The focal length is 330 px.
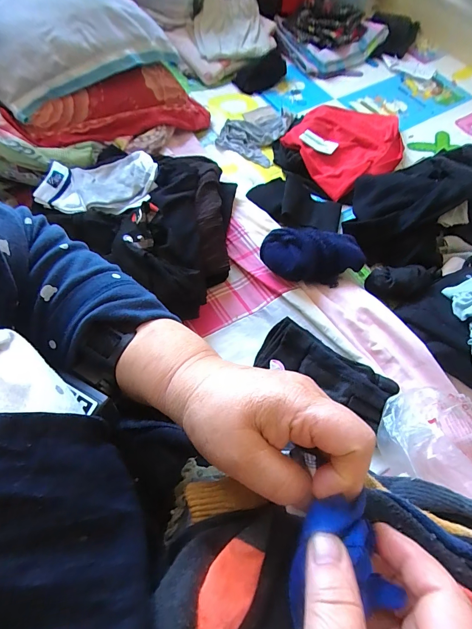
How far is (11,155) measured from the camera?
564mm

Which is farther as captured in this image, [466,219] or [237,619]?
[466,219]

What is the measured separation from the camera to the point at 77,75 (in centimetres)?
60.6

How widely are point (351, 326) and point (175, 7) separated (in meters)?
1.04

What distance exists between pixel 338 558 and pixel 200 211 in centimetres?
53.1

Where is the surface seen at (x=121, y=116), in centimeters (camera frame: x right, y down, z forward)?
(-23.7, -40.9, 69.2)

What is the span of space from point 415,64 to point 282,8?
0.46m

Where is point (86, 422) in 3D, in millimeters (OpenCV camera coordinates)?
(-90, 65, 201)

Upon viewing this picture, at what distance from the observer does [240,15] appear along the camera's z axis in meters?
0.95

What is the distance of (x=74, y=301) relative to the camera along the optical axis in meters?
0.26

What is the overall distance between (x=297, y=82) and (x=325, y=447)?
3.428 ft

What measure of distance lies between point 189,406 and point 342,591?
119 millimetres

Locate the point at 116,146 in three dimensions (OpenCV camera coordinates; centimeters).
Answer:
(-24.1, -34.0, 67.6)

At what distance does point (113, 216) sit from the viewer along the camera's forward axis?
0.56 metres

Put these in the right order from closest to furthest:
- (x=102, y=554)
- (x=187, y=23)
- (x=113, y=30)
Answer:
(x=102, y=554), (x=113, y=30), (x=187, y=23)

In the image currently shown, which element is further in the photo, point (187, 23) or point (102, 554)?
point (187, 23)

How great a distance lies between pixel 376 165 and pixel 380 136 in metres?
0.11

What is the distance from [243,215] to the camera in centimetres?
69.2

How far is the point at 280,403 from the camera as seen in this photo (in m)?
0.19

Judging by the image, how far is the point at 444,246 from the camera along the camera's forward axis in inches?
26.24

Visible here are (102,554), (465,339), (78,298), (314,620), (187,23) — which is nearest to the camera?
(314,620)

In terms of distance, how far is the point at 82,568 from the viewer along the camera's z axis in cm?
16.2

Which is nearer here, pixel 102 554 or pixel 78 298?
pixel 102 554
